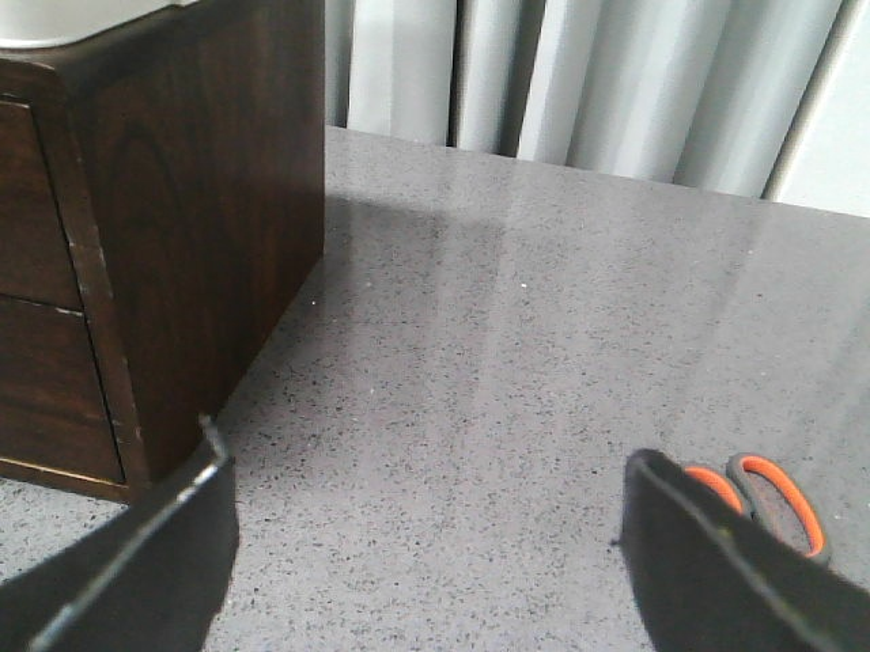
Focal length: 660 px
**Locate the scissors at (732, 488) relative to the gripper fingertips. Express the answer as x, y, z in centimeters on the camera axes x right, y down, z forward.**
(15.4, 6.1, 23.7)

